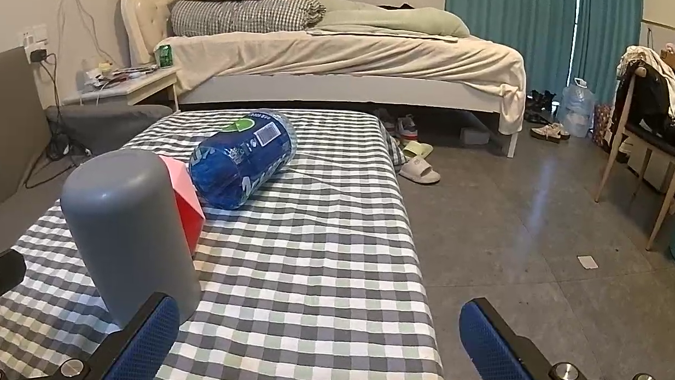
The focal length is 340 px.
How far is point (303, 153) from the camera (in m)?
0.42
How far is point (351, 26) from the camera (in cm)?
183.5
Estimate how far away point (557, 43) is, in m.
2.59
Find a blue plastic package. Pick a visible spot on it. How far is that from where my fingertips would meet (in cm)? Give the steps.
Where the fingertips would meet: pixel (323, 292), depth ≈ 12.9 cm
Blue plastic package: pixel (234, 161), depth ≈ 28.1 cm
Ahead = object depth - fingertip depth = 28.1 - 12.9 = 15.2 cm
Right of the fingertips ≈ -7.5 cm
Down from the fingertips ≈ -6.9 cm
Distance = sqrt(ahead^2 + right^2 + down^2) = sqrt(15.2^2 + (-7.5)^2 + (-6.9)^2) = 18.3 cm
